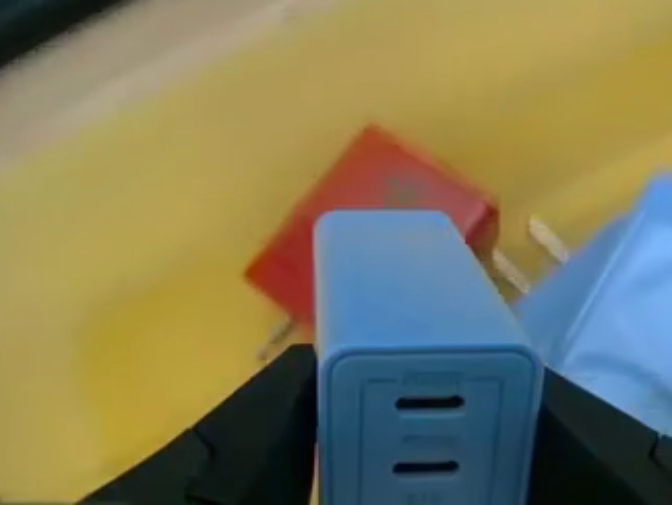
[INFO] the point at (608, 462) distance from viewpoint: 2.7 inches
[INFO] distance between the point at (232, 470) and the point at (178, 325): 5.9 inches
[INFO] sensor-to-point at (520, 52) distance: 8.4 inches
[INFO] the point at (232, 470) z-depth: 2.6 inches
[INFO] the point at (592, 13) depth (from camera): 8.4 inches
